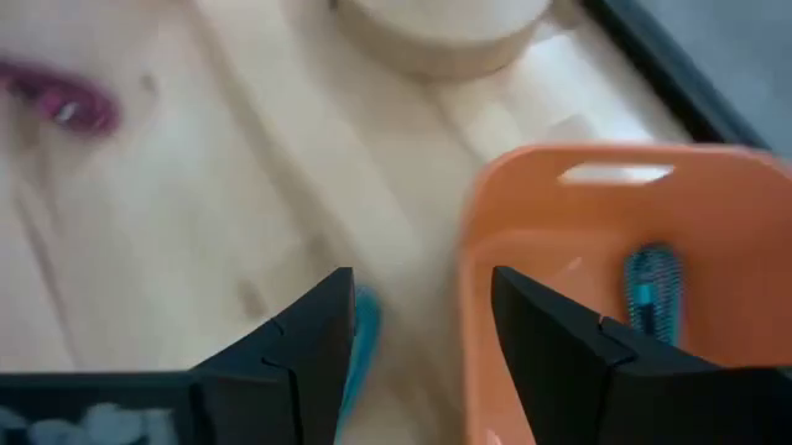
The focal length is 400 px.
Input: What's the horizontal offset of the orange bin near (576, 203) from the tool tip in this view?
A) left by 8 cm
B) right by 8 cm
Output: B)
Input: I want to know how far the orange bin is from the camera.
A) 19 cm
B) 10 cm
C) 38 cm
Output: A)
